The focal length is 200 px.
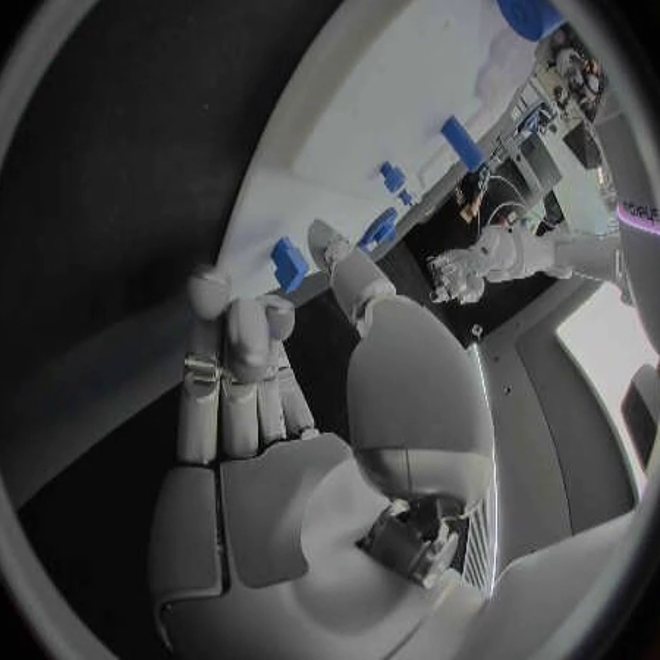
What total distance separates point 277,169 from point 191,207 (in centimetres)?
4.1

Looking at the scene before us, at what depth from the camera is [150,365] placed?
118 millimetres

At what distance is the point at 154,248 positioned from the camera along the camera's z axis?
0.063 metres

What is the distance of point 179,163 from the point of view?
4.7 cm

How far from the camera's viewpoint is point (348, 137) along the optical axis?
69 mm

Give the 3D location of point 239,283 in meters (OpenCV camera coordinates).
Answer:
(-0.067, -0.028, 0.136)

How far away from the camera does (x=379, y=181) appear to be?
128 mm

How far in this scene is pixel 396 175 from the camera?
0.349 ft

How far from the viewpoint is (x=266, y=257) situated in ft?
0.439

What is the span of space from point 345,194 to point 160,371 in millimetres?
202

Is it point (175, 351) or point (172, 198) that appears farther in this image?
point (175, 351)

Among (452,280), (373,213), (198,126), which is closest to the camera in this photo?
(198,126)

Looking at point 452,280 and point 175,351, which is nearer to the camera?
point 175,351

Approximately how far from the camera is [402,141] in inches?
3.90

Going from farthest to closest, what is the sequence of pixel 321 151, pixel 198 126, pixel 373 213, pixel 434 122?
pixel 373 213 > pixel 434 122 > pixel 321 151 > pixel 198 126

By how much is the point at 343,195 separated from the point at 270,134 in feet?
0.287

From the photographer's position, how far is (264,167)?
70 mm

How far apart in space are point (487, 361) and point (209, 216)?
2.877m

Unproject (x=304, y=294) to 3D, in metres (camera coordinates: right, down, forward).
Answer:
(-0.044, -0.050, 0.336)

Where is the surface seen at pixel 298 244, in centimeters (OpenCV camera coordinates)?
(-2.5, -5.6, 15.2)

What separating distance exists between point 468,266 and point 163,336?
49.8 cm

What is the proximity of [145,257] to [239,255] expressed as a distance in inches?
2.19
